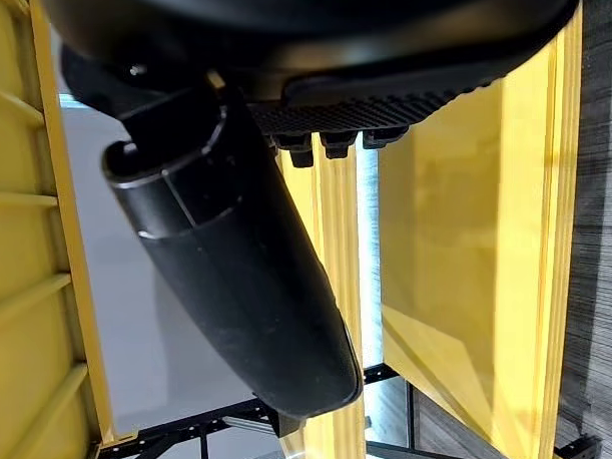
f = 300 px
Camera distance of pixel (472, 319)? Give it in centimetres. Answer in a sentence. Answer: As far as I can tell, pixel (472, 319) is 59.4 cm from the camera.
Is pixel (442, 246) less than 30 cm from the camera? True or false? Answer: false
So how far away from us is pixel (608, 292) in this picture? Give it in centimetres. Tell me briefly. Answer: From the lens, pixel (608, 292) is about 54.5 cm away.
Give the depth of pixel (542, 241) relative to the camera. Give it in centimetres. Tell me briefly. Answer: The camera is separated from pixel (542, 241) by 46.4 cm.
Depth estimate for pixel (333, 390), please. Give it in centimetres. Tell me briefly. Answer: The image puts pixel (333, 390) at a depth of 8.3 cm.
Which one's nearer, pixel (529, 357) or pixel (411, 249)? Answer in a sentence. Answer: Measured from the camera, the closer of pixel (529, 357) and pixel (411, 249) is pixel (529, 357).
How much is the distance from pixel (472, 319) to pixel (411, 249)? Give it in centimetres. Tell me briefly. Answer: Between pixel (472, 319) and pixel (411, 249), the distance is 20.8 cm.
